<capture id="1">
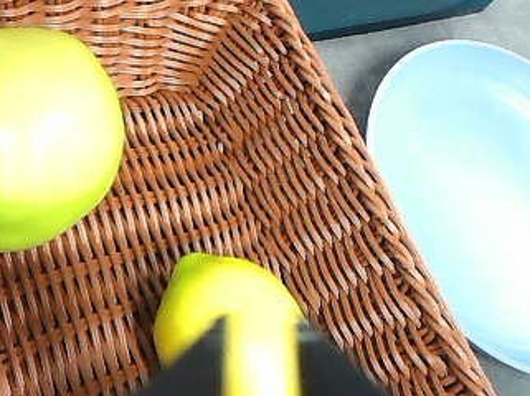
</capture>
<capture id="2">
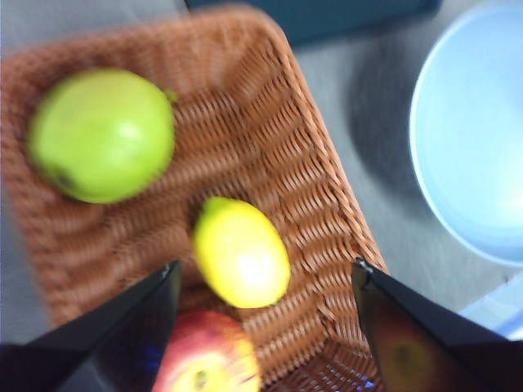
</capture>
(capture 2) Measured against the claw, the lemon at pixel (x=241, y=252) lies left.
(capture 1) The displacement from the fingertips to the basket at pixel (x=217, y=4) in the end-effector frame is 2.0 cm left, 3.0 cm up and 23.2 cm forward.
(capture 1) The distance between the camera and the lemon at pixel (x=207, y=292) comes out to 26.8 cm.
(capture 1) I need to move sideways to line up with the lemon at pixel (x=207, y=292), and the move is 2.0 cm left.
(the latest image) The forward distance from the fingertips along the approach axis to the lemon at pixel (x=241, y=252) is 9.1 cm.
